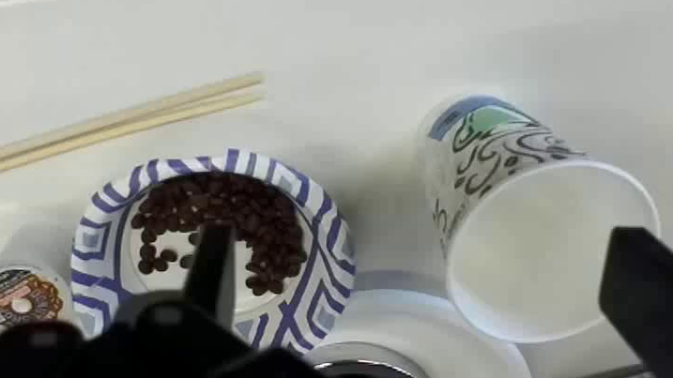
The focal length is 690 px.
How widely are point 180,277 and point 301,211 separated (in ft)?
0.288

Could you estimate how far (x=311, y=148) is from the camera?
37.4 centimetres

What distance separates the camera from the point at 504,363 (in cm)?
44.6

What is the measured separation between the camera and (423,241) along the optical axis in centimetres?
41.5

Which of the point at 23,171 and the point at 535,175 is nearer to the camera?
the point at 535,175

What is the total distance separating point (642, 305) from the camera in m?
0.148

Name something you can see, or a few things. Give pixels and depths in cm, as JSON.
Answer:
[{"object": "patterned bowl", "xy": [330, 224], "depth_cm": 35.3}, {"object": "worktop", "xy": [339, 44], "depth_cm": 34.8}]

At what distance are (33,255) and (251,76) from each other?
0.147 meters

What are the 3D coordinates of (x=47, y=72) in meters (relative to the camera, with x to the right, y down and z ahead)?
(-0.144, -0.058, 0.333)

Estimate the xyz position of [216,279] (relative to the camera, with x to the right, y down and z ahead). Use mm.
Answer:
(-23, 17, 129)

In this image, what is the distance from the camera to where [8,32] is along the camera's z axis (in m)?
0.321

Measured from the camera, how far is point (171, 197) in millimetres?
367

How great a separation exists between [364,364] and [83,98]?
238 mm

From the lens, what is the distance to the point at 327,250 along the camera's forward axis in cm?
36.8

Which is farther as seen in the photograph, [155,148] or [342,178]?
[342,178]

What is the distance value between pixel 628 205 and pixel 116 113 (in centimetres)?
24.4

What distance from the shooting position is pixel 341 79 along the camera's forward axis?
0.357 meters

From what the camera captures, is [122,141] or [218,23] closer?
[218,23]
